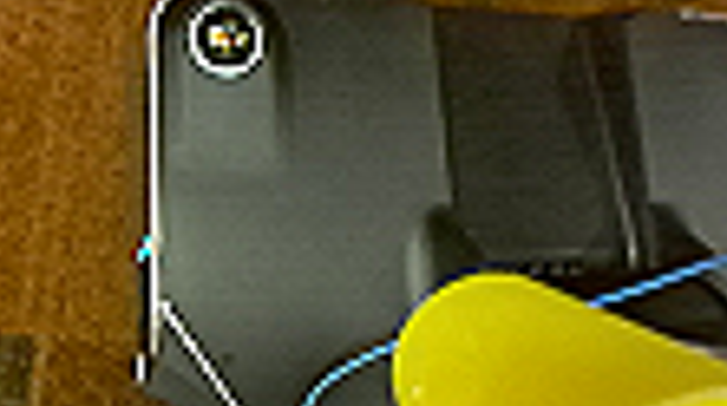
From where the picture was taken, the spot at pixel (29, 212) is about 627 millimeters away.
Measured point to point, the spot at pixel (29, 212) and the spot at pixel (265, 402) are 393 millimeters apart.
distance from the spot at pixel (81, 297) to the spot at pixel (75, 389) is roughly 102 millimeters
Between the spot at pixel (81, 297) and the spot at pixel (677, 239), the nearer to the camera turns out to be the spot at pixel (677, 239).
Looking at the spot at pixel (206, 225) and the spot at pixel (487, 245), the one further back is the spot at pixel (487, 245).
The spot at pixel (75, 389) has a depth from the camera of 626 millimeters.
